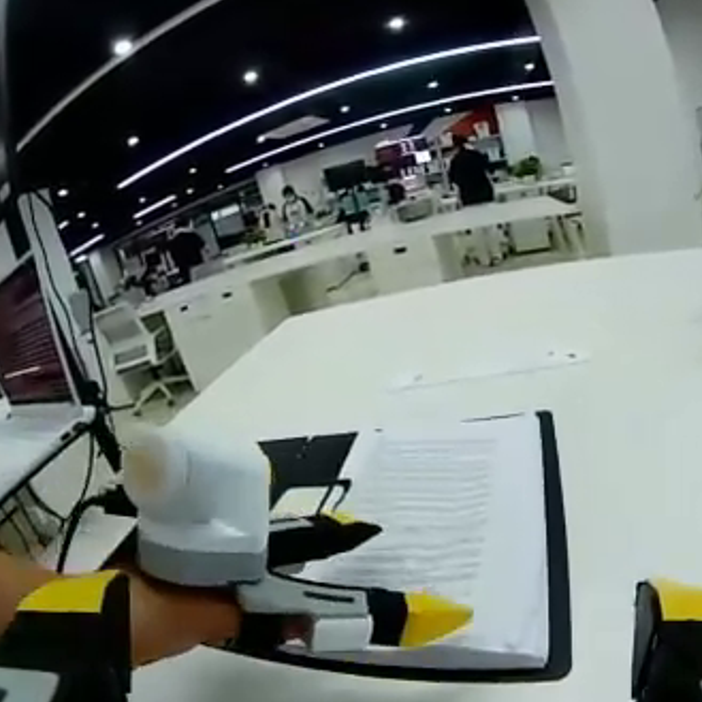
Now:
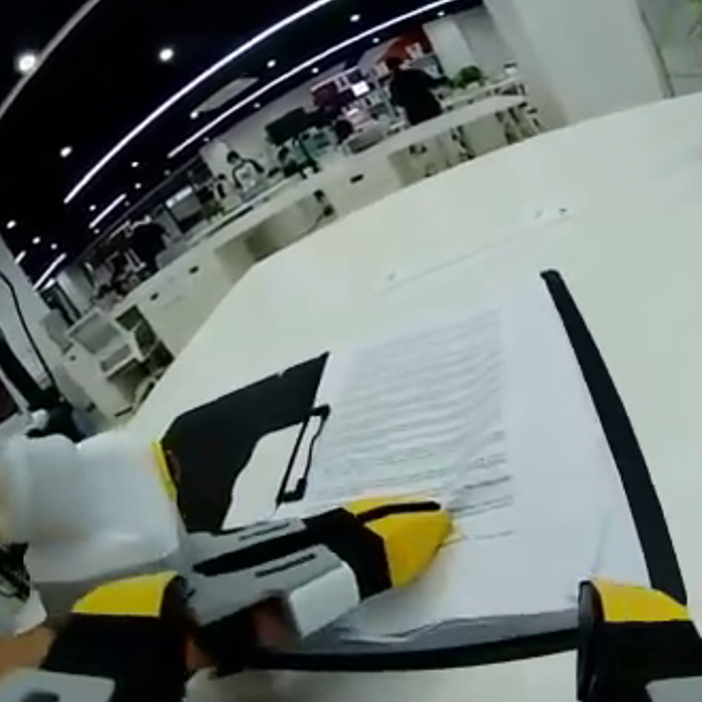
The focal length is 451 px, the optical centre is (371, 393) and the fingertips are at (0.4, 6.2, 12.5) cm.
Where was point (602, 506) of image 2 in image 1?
[532, 605]
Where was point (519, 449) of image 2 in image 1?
[486, 553]
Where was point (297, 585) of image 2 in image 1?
[327, 616]
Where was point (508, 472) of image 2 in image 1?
[475, 567]
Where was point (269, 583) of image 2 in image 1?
[309, 605]
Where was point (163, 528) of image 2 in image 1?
[262, 532]
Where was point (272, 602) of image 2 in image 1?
[303, 618]
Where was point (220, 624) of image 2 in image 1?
[260, 616]
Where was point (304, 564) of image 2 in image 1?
[340, 603]
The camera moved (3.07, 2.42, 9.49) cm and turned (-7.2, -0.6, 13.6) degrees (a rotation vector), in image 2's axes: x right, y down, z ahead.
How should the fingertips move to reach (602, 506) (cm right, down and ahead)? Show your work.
Same point in image 1: (532, 605)
Lens distortion: too large to triangulate
Depth by eye ≈ 17.7 cm
Right of the camera ≈ 10.2 cm
Down from the camera ≈ 5.0 cm
Offset = (right, down, depth) - fingertips = (10.2, 5.0, 17.7) - (0.4, 6.2, 12.5) = (9.8, -1.2, 5.2) cm
Between the fingers? no
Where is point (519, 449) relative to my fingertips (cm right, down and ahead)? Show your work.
Same point in image 1: (486, 553)
Lens distortion: too large to triangulate
Depth by eye ≈ 22.9 cm
Right of the camera ≈ 7.8 cm
Down from the camera ≈ 3.0 cm
Offset = (right, down, depth) - fingertips = (7.8, 3.0, 22.9) - (0.4, 6.2, 12.5) = (7.4, -3.2, 10.4) cm
Between the fingers? no
